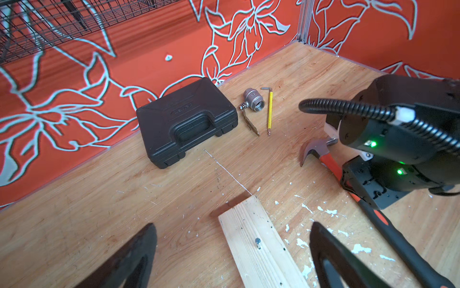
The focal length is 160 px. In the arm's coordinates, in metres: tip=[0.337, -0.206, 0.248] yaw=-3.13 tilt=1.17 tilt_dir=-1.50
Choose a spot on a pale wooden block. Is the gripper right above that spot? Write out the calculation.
Pale wooden block: pixel (248, 225)
Spot straight below the gripper: (250, 262)
Gap right in the picture ≈ 0.000 m
Gap up in the picture ≈ 0.049 m
Picture right, in the arm's axes = (cos(yaw), sin(yaw)) = (cos(-3.13), sin(-3.13)) = (-1.000, -0.012)
Picture up, in the arm's axes = (-sin(yaw), cos(yaw)) = (0.012, -1.000)
Move = gap right * picture right + gap up * picture up = 0.000 * (-1.000, -0.012) + 0.049 * (0.012, -1.000) = (0.001, -0.049) m
Target = tip + move = (0.337, -0.206) + (0.001, -0.049) = (0.338, -0.255) m
Distance to move = sqrt(0.001^2 + (-0.049)^2) = 0.049 m
Lined up (within 0.02 m)? 0.049 >= 0.02, so no
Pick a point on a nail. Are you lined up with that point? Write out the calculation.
Nail: pixel (258, 241)
Spot straight below the gripper: (250, 262)
Gap right in the picture ≈ 0.013 m
Gap up in the picture ≈ 0.022 m
Picture right, in the arm's axes = (cos(yaw), sin(yaw)) = (cos(-3.13), sin(-3.13)) = (-1.000, -0.012)
Picture up, in the arm's axes = (-sin(yaw), cos(yaw)) = (0.012, -1.000)
Move = gap right * picture right + gap up * picture up = 0.013 * (-1.000, -0.012) + 0.022 * (0.012, -1.000) = (-0.013, -0.022) m
Target = tip + move = (0.337, -0.206) + (-0.013, -0.022) = (0.324, -0.228) m
Distance to move = sqrt((-0.013)^2 + (-0.022)^2) = 0.026 m
Lined up (within 0.02 m)? 0.026 >= 0.02, so no
